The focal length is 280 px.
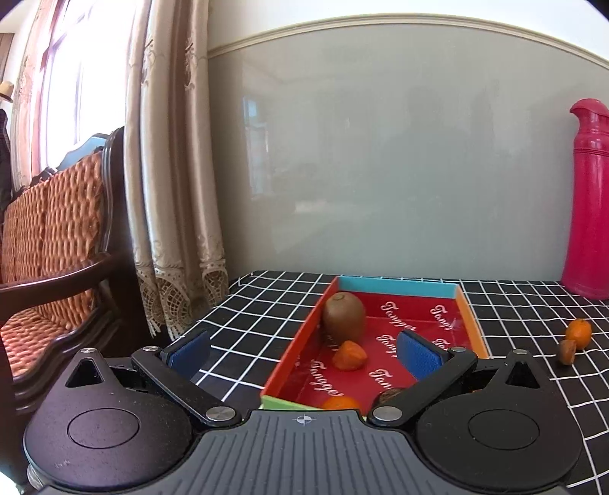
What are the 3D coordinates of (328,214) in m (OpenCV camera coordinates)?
(0.049, -0.099, 0.573)

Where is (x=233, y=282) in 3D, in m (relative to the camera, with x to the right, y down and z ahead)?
(-0.164, 0.045, 0.645)

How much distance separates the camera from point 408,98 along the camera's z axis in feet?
1.495

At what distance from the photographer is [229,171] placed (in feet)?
2.014

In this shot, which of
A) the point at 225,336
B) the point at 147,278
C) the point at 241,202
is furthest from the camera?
the point at 241,202

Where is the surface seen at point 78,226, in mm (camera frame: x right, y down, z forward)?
(-619, -98, 591)

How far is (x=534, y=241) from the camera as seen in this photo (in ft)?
1.456

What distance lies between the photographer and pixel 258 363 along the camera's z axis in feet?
0.981

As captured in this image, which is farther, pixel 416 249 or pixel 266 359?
pixel 416 249

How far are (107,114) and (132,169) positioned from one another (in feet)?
2.081

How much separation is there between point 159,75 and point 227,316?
1.648ft

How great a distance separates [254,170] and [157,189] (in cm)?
21.5

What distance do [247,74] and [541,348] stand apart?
739 mm

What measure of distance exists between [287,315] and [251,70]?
21.02 inches

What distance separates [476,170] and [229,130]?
1.752ft

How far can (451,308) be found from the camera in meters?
0.337

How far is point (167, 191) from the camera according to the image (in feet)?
1.695

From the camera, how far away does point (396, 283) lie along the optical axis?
14.15 inches

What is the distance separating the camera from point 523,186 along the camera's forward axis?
1.396 feet

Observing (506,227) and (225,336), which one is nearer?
(225,336)

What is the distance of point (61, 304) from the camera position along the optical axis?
0.644m

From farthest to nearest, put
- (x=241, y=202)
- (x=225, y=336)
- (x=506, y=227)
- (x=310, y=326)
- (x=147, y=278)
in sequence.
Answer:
(x=241, y=202)
(x=147, y=278)
(x=506, y=227)
(x=225, y=336)
(x=310, y=326)

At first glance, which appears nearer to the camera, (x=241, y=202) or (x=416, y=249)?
(x=416, y=249)
